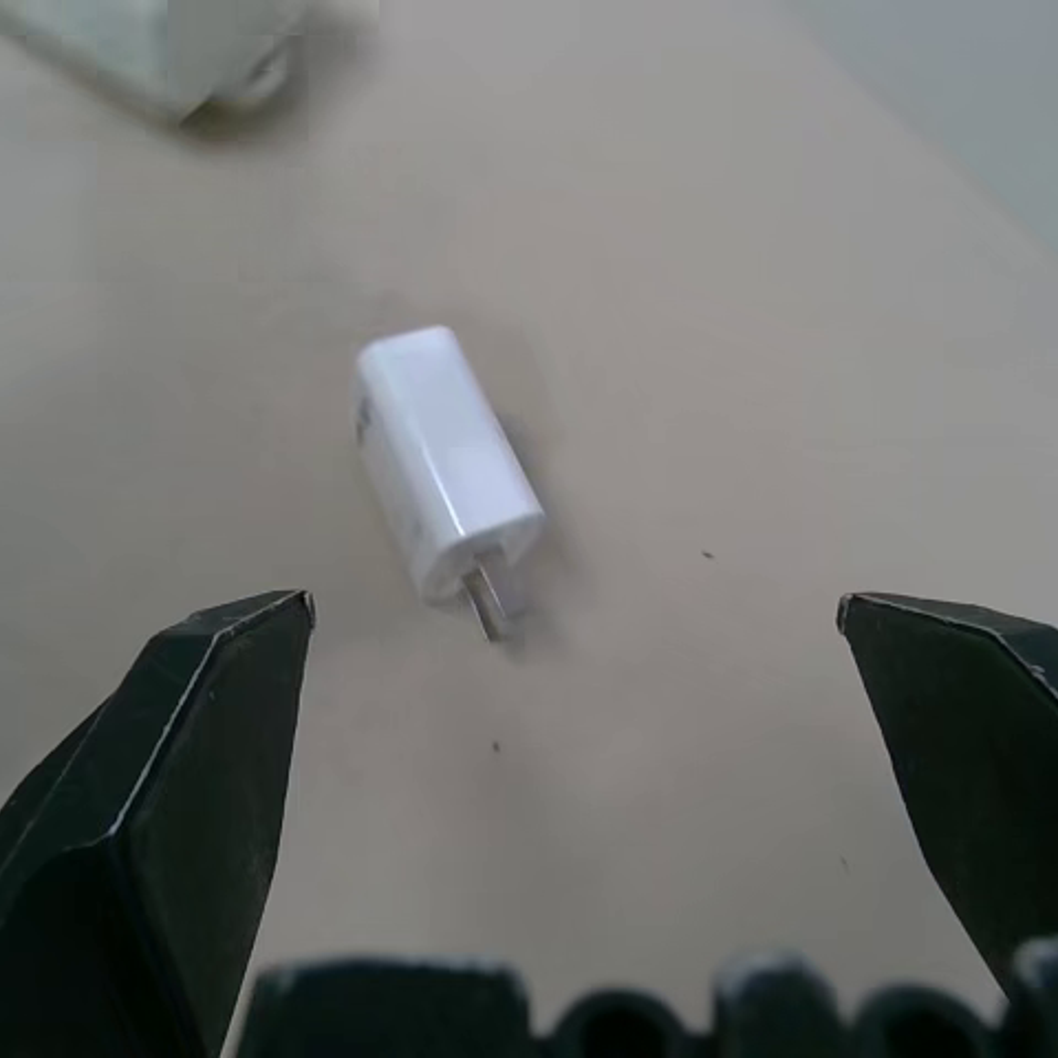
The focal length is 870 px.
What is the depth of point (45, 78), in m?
0.22
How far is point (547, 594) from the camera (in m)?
0.20
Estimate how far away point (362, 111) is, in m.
0.25
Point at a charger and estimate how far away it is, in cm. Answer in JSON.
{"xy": [448, 470], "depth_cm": 17.6}
